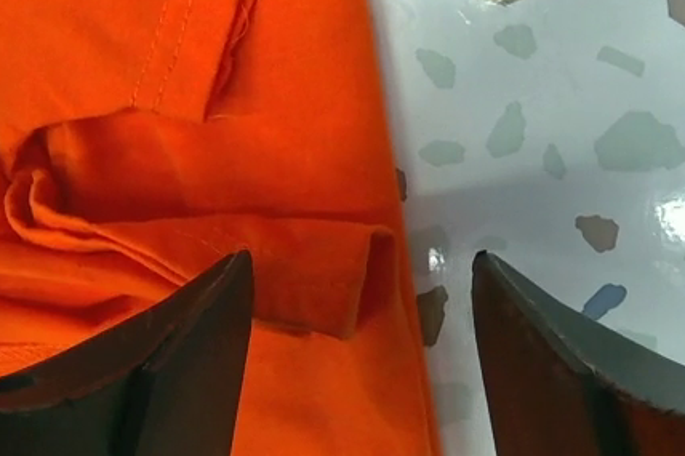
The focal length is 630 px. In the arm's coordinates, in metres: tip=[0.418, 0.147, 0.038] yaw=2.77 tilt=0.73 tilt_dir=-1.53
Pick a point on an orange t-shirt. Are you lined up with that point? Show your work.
Orange t-shirt: pixel (109, 76)
Going straight down, the gripper lands at: (368, 262)
Offset right in the image ≈ -0.074 m
Offset up in the image ≈ 0.044 m
Image right, in the arm's axes = (cos(yaw), sin(yaw)) = (cos(2.77), sin(2.77)) = (-0.932, 0.363)
Image up, in the arm's axes = (-sin(yaw), cos(yaw)) = (-0.363, -0.932)
Move = offset right · image right + offset up · image up = -0.074 · (-0.932, 0.363) + 0.044 · (-0.363, -0.932) = (0.053, -0.068) m
New position = tip + move = (0.418, 0.147) + (0.053, -0.068) = (0.471, 0.079) m
Distance to move = √(0.053² + (-0.068)²) = 0.086 m
Lined up (within 0.02 m)? 0.086 ≥ 0.02, so no
